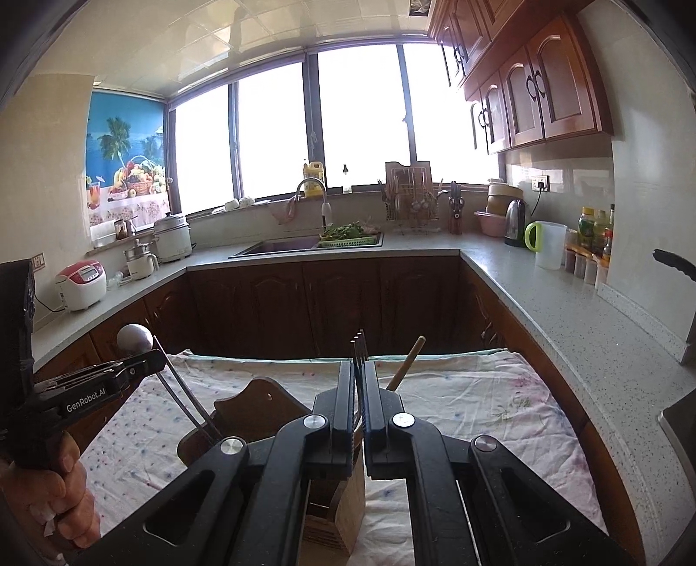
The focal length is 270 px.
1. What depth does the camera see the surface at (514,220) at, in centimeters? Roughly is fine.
I'd say 106 centimeters.
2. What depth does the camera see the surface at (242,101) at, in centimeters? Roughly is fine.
I'd say 157 centimeters.
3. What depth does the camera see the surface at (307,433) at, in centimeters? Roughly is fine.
I'd say 7 centimeters.
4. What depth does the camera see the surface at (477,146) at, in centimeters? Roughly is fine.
I'd say 130 centimeters.
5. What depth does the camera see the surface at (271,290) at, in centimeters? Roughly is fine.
I'd say 128 centimeters.
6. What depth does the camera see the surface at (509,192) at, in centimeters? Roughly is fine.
I'd say 118 centimeters.
